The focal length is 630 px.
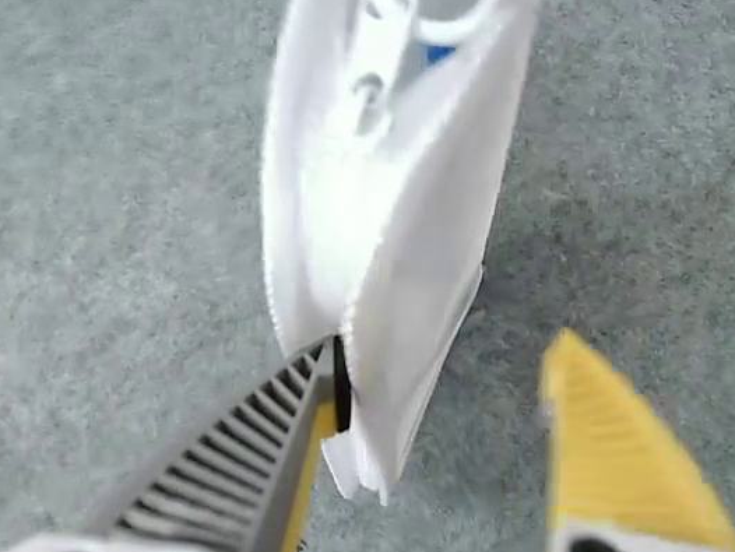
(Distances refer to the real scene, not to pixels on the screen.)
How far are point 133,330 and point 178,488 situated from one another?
243 mm

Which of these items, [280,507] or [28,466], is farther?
[28,466]

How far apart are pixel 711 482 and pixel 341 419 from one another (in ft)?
0.730

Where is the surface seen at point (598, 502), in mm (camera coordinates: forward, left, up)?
(90, -32, -32)

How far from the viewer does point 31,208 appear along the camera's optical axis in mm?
337

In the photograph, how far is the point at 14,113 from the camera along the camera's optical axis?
13.92 inches

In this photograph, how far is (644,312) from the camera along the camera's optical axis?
29.6cm

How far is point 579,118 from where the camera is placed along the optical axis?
0.323 m

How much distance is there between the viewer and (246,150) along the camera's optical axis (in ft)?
1.099

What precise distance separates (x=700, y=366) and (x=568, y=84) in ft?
0.503

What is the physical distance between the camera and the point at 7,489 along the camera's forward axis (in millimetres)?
301

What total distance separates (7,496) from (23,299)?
0.093 m

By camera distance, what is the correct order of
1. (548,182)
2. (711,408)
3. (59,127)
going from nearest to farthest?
(711,408)
(548,182)
(59,127)

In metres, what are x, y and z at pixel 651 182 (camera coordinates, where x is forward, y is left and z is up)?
(0.311, -0.140, 0.046)

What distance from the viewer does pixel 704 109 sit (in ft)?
1.044

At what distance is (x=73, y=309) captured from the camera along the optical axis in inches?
12.61

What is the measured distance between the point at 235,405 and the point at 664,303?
248 mm

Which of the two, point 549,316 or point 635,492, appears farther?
point 549,316

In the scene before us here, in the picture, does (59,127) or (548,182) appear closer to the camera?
(548,182)

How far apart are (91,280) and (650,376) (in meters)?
0.273

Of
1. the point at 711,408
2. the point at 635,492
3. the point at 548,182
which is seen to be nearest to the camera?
the point at 635,492

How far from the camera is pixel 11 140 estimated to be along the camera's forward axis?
349 mm

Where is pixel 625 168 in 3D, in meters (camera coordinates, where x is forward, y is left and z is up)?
(0.314, -0.128, 0.054)
